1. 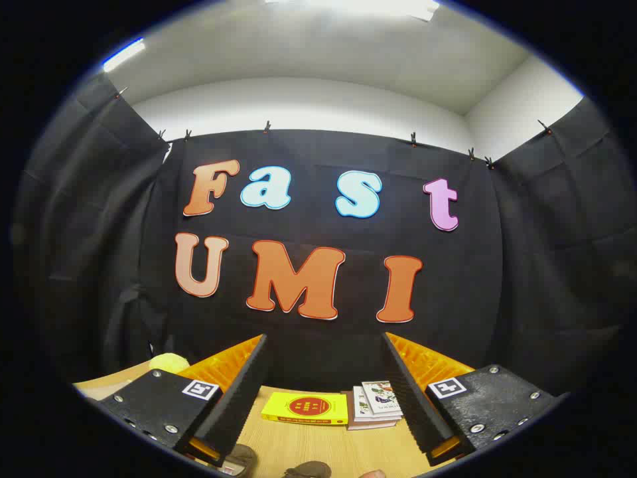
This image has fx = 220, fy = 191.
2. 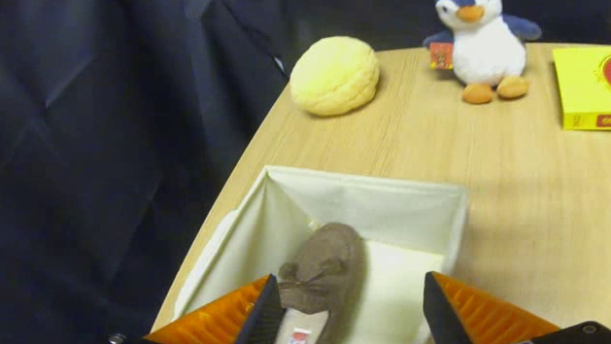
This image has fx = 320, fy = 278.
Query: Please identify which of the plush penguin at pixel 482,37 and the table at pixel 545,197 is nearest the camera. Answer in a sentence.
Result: Out of the plush penguin at pixel 482,37 and the table at pixel 545,197, closest to the camera is the table.
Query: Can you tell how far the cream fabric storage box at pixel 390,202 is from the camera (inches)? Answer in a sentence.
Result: From the viewpoint of this photo, the cream fabric storage box at pixel 390,202 is 10.0 in away.
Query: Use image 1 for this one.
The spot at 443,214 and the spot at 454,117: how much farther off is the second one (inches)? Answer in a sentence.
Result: Compared with the spot at 443,214, the spot at 454,117 is farther from the lens by 24.7 in.
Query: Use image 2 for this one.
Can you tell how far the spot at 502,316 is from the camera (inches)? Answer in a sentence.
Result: The range from the camera to the spot at 502,316 is 3.5 in.
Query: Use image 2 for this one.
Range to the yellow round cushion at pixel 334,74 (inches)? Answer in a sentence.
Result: Measured from the camera, the yellow round cushion at pixel 334,74 is 18.9 in away.
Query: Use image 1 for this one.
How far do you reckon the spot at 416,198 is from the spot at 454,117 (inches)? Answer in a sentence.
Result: The distance of the spot at 416,198 from the spot at 454,117 is about 62.9 in.
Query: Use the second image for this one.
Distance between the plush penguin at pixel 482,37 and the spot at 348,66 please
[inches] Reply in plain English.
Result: Straight-line distance, the plush penguin at pixel 482,37 to the spot at 348,66: 8.5 in.
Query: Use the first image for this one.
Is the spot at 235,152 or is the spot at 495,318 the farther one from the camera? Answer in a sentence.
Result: Seen from the camera, of the spot at 235,152 and the spot at 495,318 the further one is the spot at 235,152.
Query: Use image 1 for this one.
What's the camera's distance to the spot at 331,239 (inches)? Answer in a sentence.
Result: The spot at 331,239 sits 33.4 in from the camera.
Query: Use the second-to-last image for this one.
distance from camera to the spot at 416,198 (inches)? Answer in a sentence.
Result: Looking through the camera, the spot at 416,198 is about 34.9 in away.
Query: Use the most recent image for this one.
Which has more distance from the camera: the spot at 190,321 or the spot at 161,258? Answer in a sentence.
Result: Between the spot at 190,321 and the spot at 161,258, the one that lies farther from the camera is the spot at 161,258.
